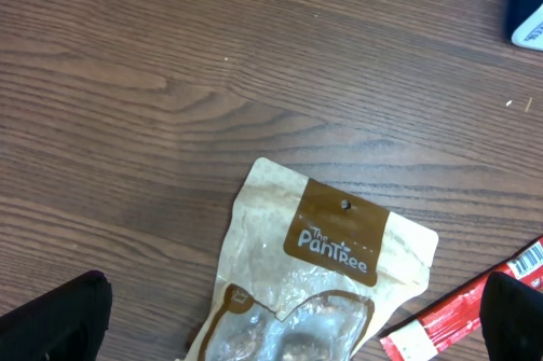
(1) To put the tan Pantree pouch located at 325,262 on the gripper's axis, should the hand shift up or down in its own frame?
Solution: Move the gripper down.
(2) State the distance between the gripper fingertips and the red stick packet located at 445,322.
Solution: I estimate 22.5 centimetres.
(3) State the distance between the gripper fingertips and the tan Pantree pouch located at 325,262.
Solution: I estimate 15.5 centimetres.
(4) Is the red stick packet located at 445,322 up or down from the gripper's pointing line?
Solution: You'd move down.
